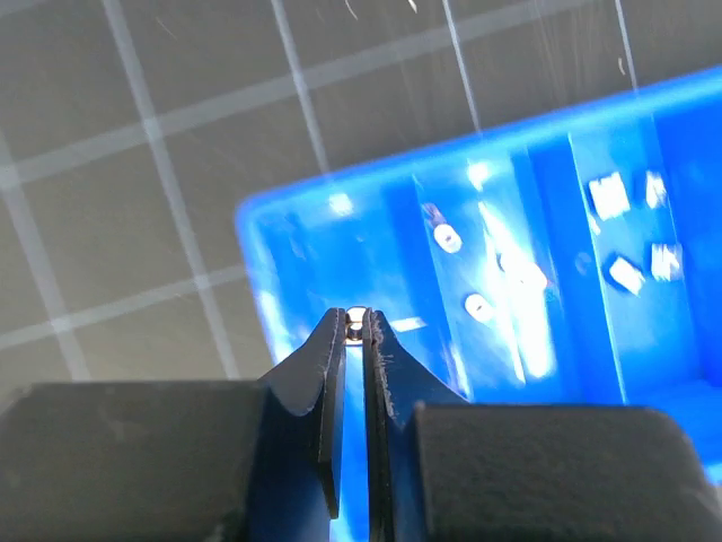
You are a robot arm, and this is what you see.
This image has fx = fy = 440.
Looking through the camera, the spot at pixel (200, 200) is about 296mm away.
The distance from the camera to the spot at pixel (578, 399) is 300mm.
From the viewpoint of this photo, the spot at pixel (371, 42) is 282mm away.
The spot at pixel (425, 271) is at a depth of 293mm.
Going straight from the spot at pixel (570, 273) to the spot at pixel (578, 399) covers 93mm.
